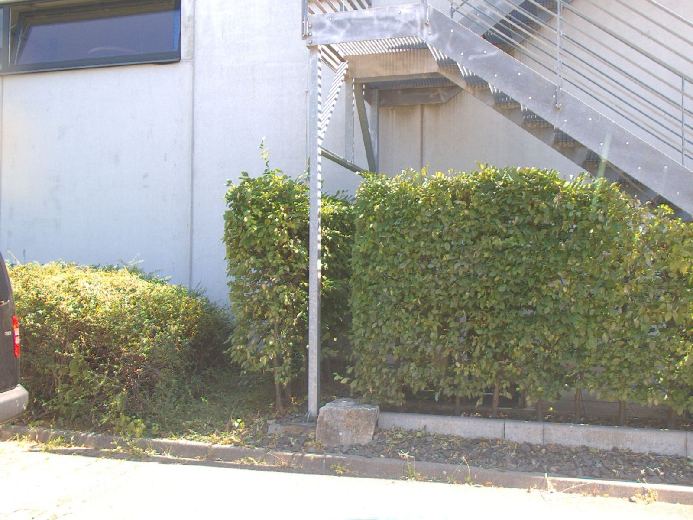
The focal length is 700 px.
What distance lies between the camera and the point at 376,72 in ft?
22.1

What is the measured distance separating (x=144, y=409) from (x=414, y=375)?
2.34 metres

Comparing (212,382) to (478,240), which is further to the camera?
(212,382)

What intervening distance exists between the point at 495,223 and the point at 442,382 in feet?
4.20

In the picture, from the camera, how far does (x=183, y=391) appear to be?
6.28 metres

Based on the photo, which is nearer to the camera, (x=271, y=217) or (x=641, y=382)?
(x=641, y=382)

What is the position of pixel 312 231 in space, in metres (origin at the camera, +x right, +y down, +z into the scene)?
(-0.30, -0.24, 6.15)

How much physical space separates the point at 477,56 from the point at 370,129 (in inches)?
82.7

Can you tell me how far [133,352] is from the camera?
236 inches

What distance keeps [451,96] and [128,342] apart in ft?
13.8

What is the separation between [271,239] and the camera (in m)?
5.87

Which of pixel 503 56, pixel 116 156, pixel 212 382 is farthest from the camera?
pixel 116 156

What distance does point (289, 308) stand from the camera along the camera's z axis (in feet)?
19.2

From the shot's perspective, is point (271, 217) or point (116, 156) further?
point (116, 156)

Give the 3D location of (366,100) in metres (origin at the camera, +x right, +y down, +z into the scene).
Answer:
(0.20, -1.56, 7.17)

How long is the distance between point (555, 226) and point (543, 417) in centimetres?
151

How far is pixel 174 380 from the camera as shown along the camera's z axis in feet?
19.6

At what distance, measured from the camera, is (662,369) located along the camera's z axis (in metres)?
5.07

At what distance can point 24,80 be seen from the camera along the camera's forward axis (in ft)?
30.7

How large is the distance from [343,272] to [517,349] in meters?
2.01

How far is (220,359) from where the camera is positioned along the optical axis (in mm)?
7319

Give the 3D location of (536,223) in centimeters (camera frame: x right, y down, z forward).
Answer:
(144, -26, 526)

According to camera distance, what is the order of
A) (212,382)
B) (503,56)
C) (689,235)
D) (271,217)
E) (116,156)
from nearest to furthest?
1. (689,235)
2. (503,56)
3. (271,217)
4. (212,382)
5. (116,156)
